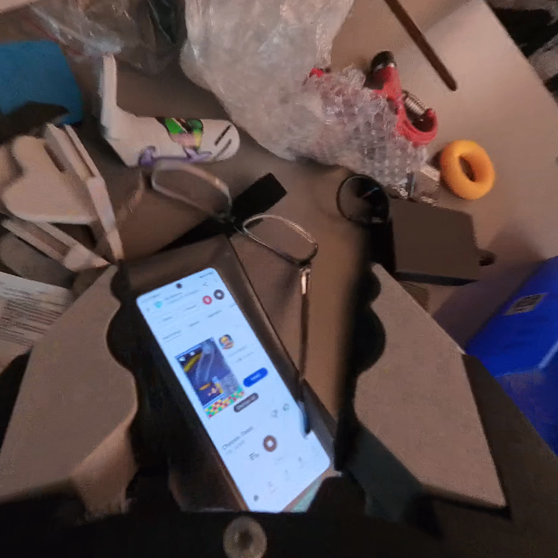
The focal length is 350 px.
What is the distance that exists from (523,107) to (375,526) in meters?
0.617

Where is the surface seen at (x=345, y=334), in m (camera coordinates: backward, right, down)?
(-0.306, 0.056, 0.049)

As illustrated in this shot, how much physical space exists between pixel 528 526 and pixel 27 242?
0.252 m

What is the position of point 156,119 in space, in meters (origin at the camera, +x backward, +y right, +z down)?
(-0.246, -0.088, -0.111)

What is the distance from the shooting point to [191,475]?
0.615 ft

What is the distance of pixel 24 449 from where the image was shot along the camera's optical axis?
59mm

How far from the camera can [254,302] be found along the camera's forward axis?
0.243 metres

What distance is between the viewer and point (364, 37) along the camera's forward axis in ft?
1.336

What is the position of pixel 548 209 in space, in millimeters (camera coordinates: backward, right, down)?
(-492, 341, -86)

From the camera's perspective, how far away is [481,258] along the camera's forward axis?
395 mm

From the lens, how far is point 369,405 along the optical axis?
0.074 meters

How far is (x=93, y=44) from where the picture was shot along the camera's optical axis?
9.80 inches

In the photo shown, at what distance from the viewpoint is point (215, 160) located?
27.1 cm

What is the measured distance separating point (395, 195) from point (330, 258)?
0.299ft

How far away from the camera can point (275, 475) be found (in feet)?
0.650
